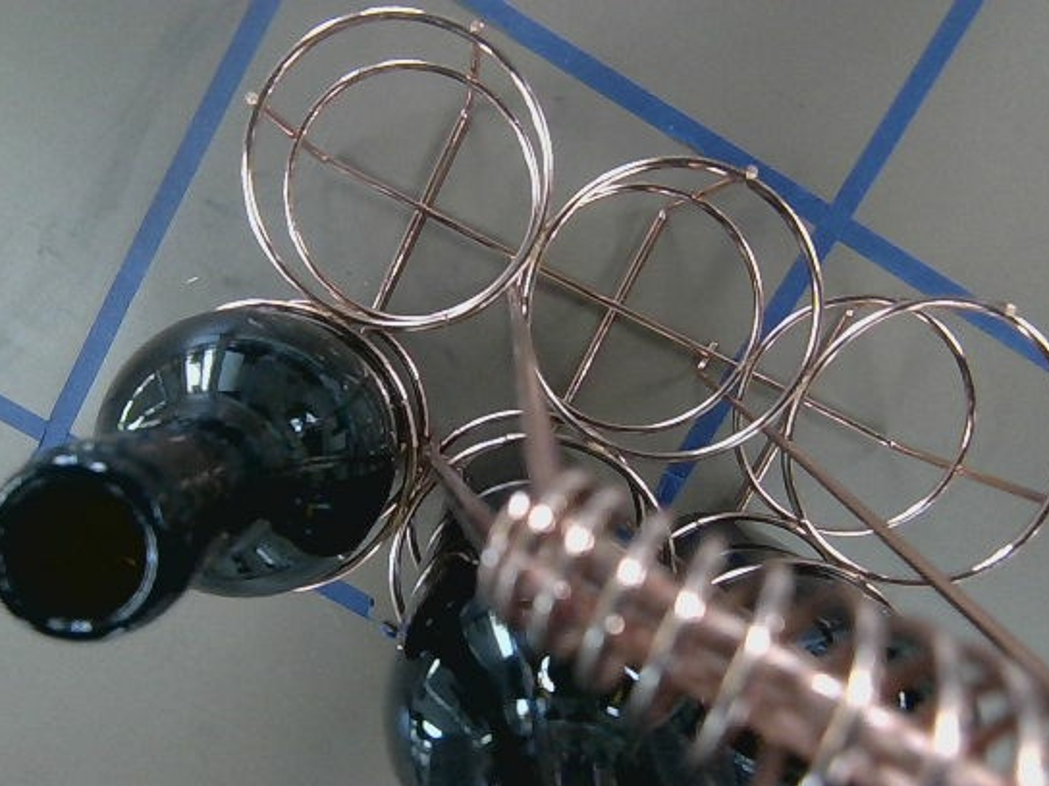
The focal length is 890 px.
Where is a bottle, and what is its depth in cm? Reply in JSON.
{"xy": [242, 467], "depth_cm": 16.9}
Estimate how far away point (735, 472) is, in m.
0.380
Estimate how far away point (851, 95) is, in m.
0.350
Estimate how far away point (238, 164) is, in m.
0.357
